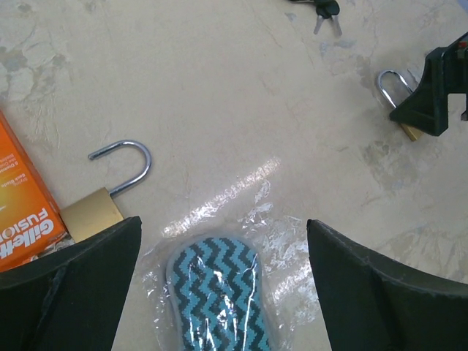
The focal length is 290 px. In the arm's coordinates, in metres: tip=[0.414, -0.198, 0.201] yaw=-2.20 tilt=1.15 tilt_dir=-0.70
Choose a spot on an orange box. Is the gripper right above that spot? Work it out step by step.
Orange box: pixel (31, 226)
Going straight down, the gripper lands at: (204, 243)
Error right in the image ≈ -0.163 m
Error up in the image ≈ 0.014 m
Image right, in the arm's axes = (cos(yaw), sin(yaw)) = (cos(-2.20), sin(-2.20)) = (-0.589, -0.808)
Image up, in the arm's axes = (-sin(yaw), cos(yaw)) = (0.808, -0.589)
Move = error right × image right + error up × image up = -0.163 × (-0.589, -0.808) + 0.014 × (0.808, -0.589) = (0.107, 0.123) m
New position = tip + move = (0.414, -0.198) + (0.107, 0.123) = (0.521, -0.075) m
Distance to move = √(0.107² + 0.123²) = 0.163 m
Lined up (within 0.02 m)? 0.163 ≥ 0.02, so no
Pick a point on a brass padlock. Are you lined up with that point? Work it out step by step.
Brass padlock: pixel (91, 215)
Going straight down, the gripper lands at: (204, 243)
Error right in the image ≈ -0.113 m
Error up in the image ≈ 0.028 m
Image right, in the arm's axes = (cos(yaw), sin(yaw)) = (cos(-2.20), sin(-2.20)) = (-0.589, -0.808)
Image up, in the arm's axes = (-sin(yaw), cos(yaw)) = (0.808, -0.589)
Move = error right × image right + error up × image up = -0.113 × (-0.589, -0.808) + 0.028 × (0.808, -0.589) = (0.089, 0.075) m
New position = tip + move = (0.414, -0.198) + (0.089, 0.075) = (0.503, -0.123) m
Distance to move = √(0.089² + 0.075²) = 0.116 m
Lined up (within 0.02 m)? 0.116 ≥ 0.02, so no
